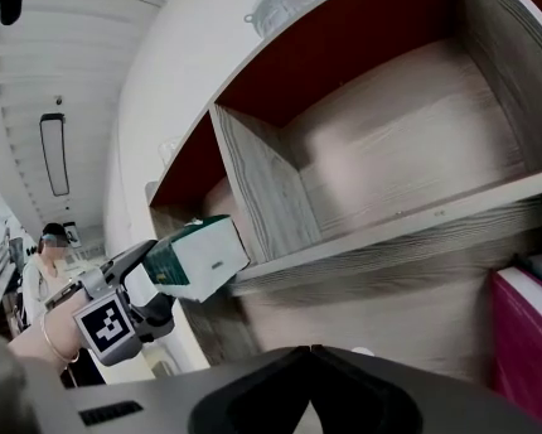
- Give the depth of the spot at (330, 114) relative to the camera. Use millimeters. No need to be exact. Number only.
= 262
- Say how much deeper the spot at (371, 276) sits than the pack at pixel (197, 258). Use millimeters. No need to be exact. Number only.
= 38
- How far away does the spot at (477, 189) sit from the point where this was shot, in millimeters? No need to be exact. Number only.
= 144
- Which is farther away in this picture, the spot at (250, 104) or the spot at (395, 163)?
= spot at (250, 104)
